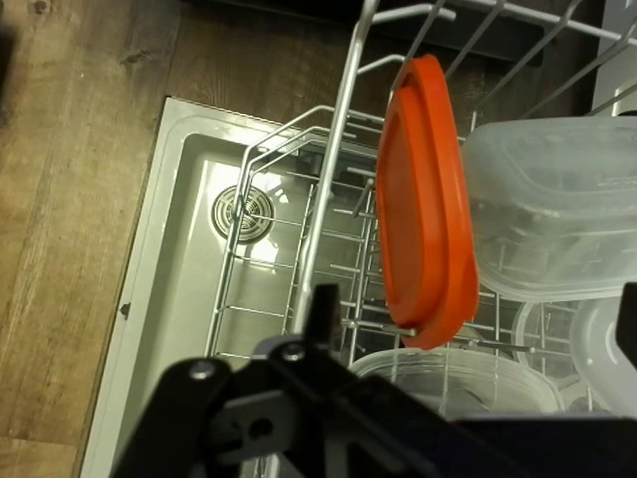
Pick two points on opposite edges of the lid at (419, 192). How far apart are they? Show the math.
True size ≈ 15.4 cm
Edges: (405, 72), (438, 345)
Apparent size = √((438 - 405)² + (345 - 72)²) = 275 px
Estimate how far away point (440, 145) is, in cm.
24.2
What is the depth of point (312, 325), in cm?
13.1
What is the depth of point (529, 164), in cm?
33.1
